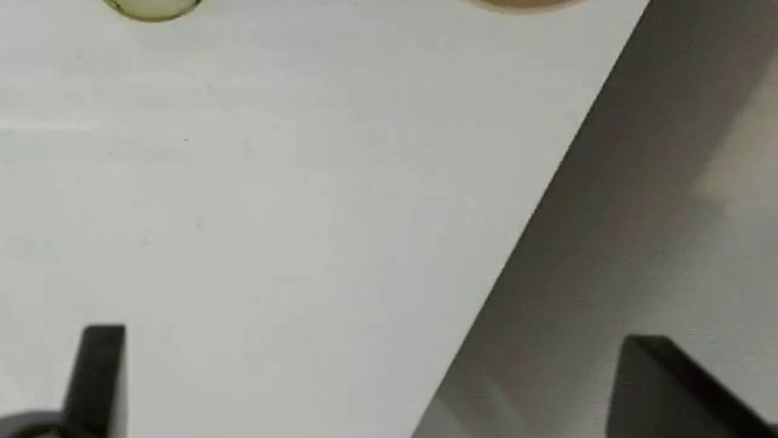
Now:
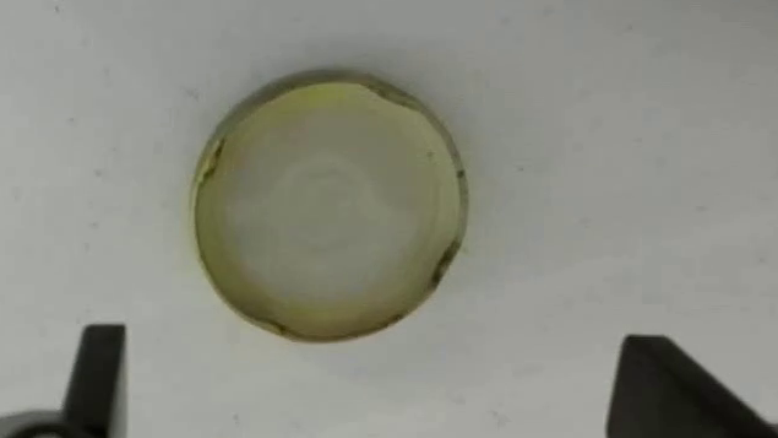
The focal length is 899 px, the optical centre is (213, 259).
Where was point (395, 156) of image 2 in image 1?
out of view
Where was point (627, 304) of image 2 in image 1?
[287, 43]
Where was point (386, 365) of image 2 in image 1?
[166, 45]
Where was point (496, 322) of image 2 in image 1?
[224, 36]
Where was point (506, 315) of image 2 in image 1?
[229, 34]
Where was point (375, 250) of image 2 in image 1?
out of view
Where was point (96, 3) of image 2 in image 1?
out of view
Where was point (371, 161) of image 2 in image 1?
out of view
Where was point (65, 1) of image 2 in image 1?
out of view
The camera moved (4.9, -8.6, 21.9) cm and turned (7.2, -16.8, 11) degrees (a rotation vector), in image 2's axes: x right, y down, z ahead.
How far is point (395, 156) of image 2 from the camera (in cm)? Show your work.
Match in image 1: out of view, so can't triangulate
Depth ≈ 22.0 cm
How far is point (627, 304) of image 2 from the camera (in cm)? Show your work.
Match in image 1: (287, 43)
Lens distortion: small
Corrected for the turn = (287, 43) rotated by (-7.2, 16.8, -11) degrees = (526, 113)
Parallax in y = 113 − 304 = -191 px
Pixels from centre = 113 − 259 = -146 px
Depth = (focal length × move down − pixels from centre × move ahead) ÷ parallax = (899 × (-8.6) − (-146) × 21.9) ÷ (-191) = (-7731.4 − (-3197.4)) ÷ (-191) = -4534 ÷ (-191) = 23.7 cm
